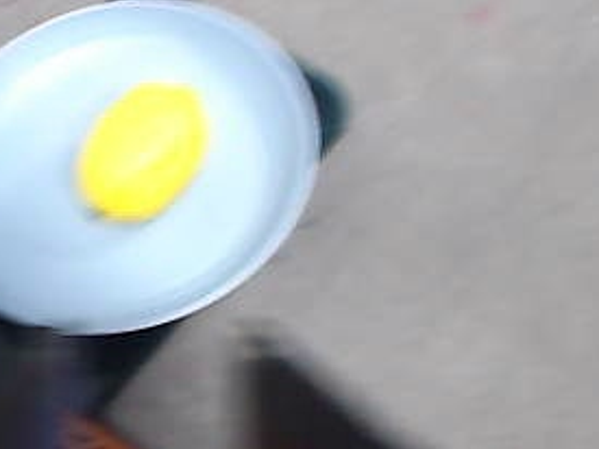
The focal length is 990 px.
How wide is the lemon at 142,151, so I know how far to open the claw (mm)? 56 millimetres
Along whichever side is longest, how long is the lemon at 142,151 (mm)? 79 millimetres
What is the distance between the camera and the lemon at 142,151 (mm)? 487 millimetres
